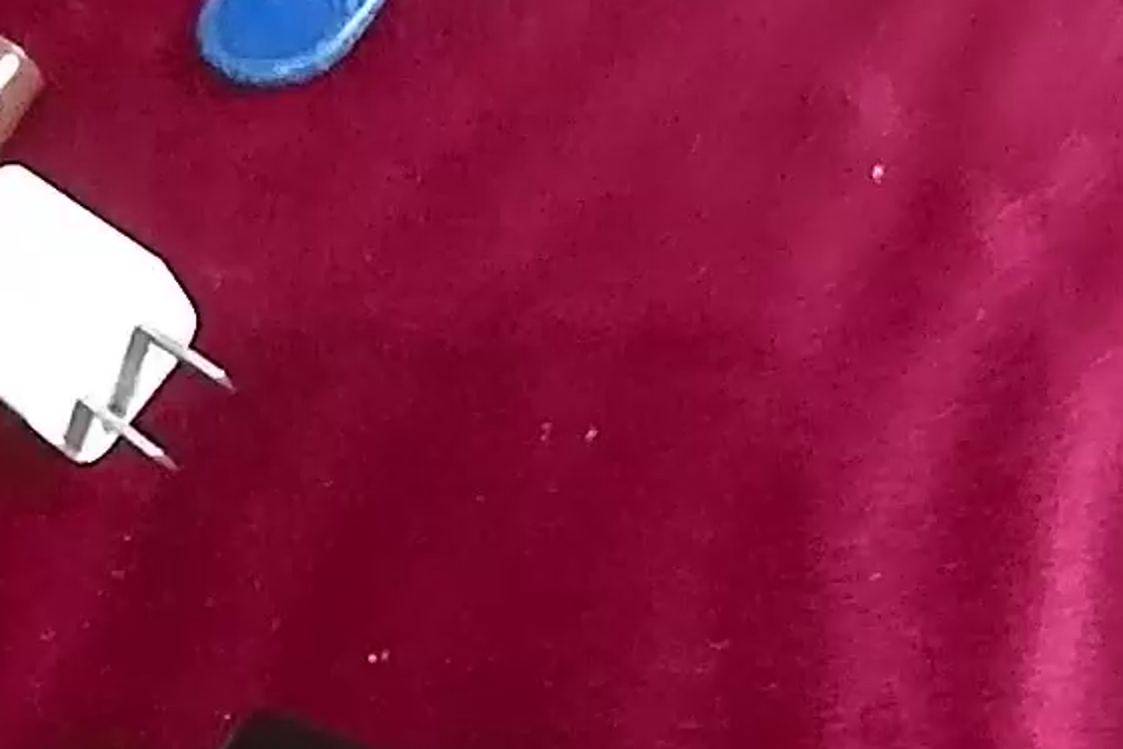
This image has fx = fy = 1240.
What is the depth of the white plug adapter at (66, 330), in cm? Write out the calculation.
Real size: about 2.9 cm
Endpoints: (3, 408), (139, 242)
Size in the image = sqrt((139 - 3)^2 + (408 - 242)^2) = 215 px
Distance = focal length * real size / size in the image = 1240 * 2.9 / 215 = 16.7 cm
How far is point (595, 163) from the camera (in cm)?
18.7
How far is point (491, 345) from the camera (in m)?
0.177
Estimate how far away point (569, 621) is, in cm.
16.2
